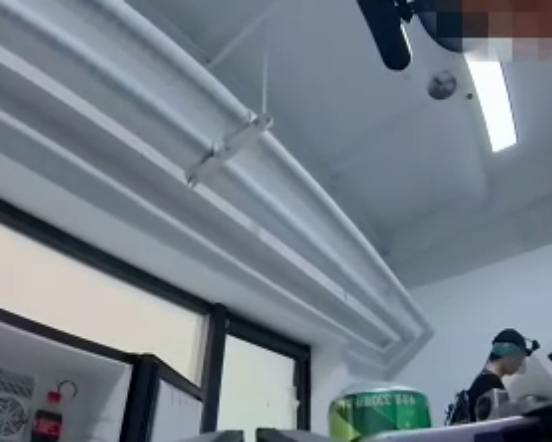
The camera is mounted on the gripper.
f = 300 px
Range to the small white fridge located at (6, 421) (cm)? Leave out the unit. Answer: 37.6
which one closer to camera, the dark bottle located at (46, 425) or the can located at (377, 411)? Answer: can
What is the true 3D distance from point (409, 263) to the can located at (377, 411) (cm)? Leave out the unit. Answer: 315.2
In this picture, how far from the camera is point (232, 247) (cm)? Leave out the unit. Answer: 150.2
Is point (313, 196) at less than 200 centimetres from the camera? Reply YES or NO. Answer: YES
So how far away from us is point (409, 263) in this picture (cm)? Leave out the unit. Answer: 299.8
